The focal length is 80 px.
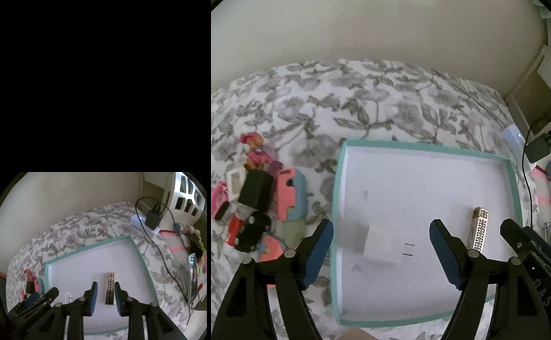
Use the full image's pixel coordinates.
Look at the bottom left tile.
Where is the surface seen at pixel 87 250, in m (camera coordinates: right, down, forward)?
(-0.051, -0.036, 0.234)

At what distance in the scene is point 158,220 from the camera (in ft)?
0.562

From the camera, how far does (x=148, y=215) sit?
19.0 cm

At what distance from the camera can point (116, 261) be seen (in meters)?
0.221

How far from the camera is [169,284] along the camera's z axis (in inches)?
6.80

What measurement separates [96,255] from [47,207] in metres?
0.429

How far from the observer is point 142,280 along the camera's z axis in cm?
19.0

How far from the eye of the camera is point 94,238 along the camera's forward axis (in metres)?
0.267

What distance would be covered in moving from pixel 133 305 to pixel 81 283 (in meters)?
0.170

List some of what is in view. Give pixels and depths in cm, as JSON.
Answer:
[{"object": "patterned bar", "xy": [110, 288], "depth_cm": 18.0}]

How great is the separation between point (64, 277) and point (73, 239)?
0.142m

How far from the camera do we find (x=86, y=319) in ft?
0.550

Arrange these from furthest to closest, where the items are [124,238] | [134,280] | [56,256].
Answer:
[56,256] > [124,238] > [134,280]

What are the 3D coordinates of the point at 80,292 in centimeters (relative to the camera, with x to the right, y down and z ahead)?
(-6.5, 8.0, 19.9)

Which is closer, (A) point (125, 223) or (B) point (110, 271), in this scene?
(B) point (110, 271)

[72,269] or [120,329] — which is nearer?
[120,329]

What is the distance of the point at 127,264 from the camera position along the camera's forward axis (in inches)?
8.40

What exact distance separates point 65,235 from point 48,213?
249mm
